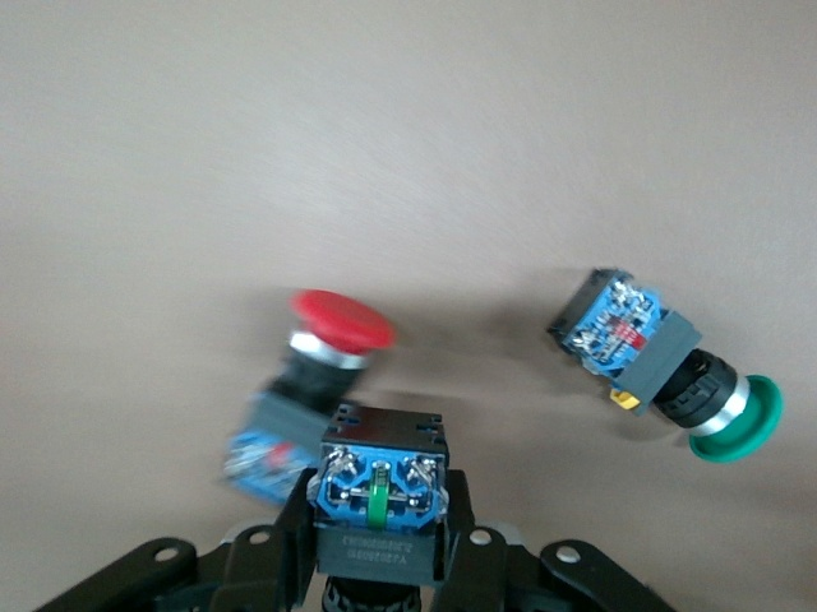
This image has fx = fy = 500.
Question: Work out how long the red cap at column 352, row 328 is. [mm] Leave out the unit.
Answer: 39

